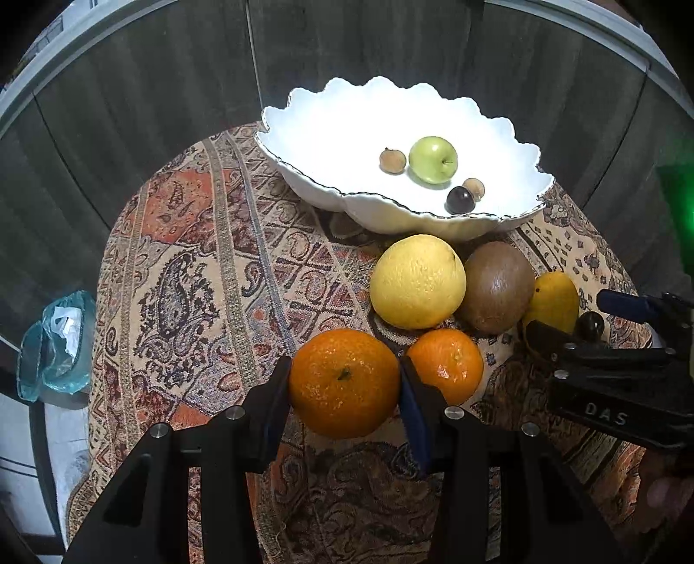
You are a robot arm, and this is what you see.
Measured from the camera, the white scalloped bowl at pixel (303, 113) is 24.7 centimetres away.
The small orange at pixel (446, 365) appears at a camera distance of 12.7 centimetres.
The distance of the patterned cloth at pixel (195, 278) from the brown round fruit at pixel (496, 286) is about 21.6 centimetres.
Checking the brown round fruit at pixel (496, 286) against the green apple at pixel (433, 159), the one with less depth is the brown round fruit.
